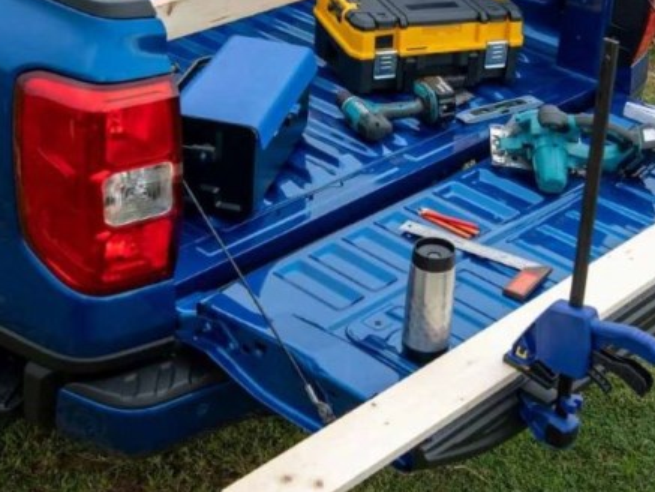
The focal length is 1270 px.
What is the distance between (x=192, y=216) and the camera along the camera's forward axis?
2.79 m

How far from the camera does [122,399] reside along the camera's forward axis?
2467 millimetres

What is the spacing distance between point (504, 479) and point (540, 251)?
86 cm

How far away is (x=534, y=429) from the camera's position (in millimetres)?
2343

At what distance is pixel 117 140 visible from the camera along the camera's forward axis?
2.27 m

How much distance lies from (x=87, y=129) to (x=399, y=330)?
0.72m

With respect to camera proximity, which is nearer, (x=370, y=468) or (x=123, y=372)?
(x=370, y=468)

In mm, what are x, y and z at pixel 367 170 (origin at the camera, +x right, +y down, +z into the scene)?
(97, -181, 3036)

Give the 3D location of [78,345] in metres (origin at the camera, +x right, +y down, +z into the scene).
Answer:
(-0.47, 0.19, 2.43)

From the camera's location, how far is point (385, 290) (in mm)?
2627

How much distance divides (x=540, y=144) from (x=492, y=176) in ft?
0.46

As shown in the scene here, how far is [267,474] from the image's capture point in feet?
6.71

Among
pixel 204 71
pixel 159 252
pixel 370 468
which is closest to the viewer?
pixel 370 468

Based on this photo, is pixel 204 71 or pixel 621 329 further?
pixel 204 71

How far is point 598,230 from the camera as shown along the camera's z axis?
2.89 meters

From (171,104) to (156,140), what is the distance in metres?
0.07

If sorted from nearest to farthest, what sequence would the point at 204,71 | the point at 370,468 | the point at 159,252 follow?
the point at 370,468, the point at 159,252, the point at 204,71

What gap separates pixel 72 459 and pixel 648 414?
1.62 metres

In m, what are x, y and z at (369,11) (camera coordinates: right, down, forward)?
(0.11, -0.63, 3.37)

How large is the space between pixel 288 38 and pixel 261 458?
1.22m

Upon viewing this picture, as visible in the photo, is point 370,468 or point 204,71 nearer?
point 370,468

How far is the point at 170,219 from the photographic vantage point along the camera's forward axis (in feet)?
7.93

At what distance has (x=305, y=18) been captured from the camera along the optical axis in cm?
387
